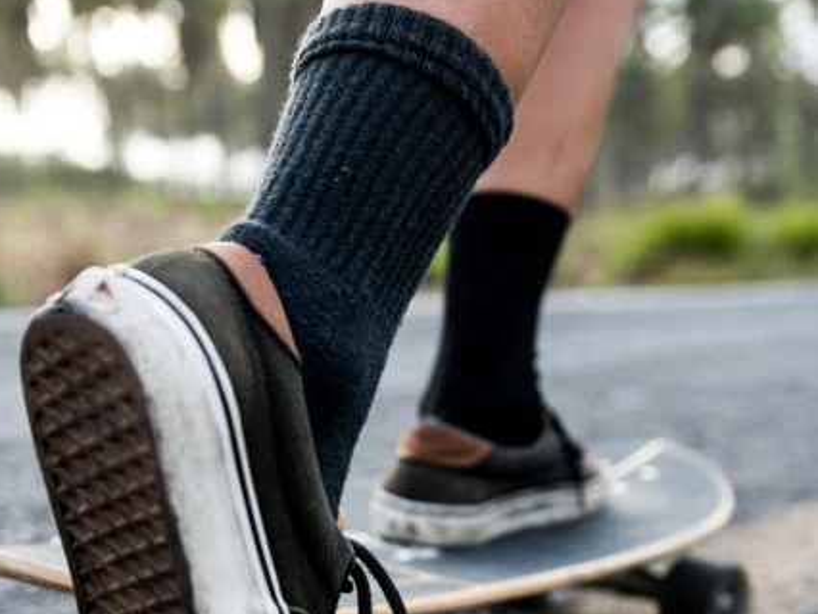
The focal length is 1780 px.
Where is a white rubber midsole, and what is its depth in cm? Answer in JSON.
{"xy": [217, 547], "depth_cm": 67.0}
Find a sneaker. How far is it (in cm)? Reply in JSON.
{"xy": [200, 572], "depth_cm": 66.6}
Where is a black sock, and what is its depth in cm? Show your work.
Pixel: (369, 194)
Endpoints: (331, 505), (411, 10)
Size in pixels = √((411 − 331)² + (505 − 10)²) = 501 px
Physical size ≈ 20.8 cm
Distance from the camera = focal length × physical size ÷ size in pixels = 1780 × 20.8 ÷ 501 = 73.9 cm
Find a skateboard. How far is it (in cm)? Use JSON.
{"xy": [427, 584], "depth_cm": 96.7}
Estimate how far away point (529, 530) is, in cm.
112.8
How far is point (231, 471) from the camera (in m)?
0.67
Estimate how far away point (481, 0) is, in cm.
73.5
